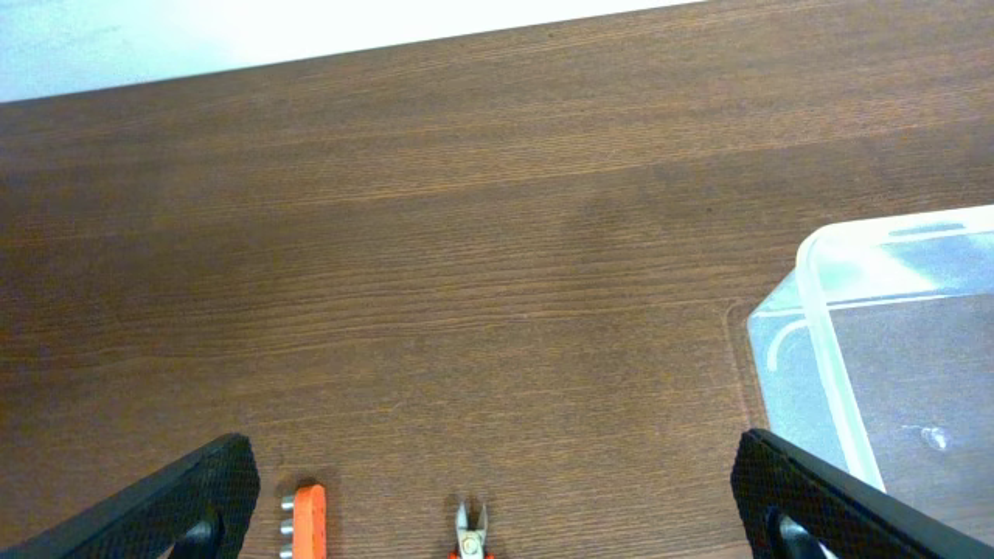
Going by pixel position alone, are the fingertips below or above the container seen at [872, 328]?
below
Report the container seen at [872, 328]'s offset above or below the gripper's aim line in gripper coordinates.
down by 0.084m
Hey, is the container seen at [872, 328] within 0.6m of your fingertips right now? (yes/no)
yes
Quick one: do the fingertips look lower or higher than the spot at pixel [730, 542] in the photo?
higher
